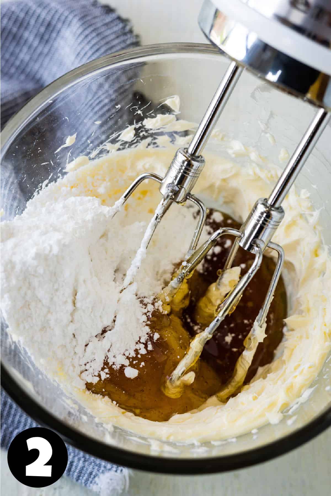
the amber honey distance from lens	417 mm
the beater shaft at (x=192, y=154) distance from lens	332 mm
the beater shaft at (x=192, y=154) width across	7 mm
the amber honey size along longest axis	126 mm
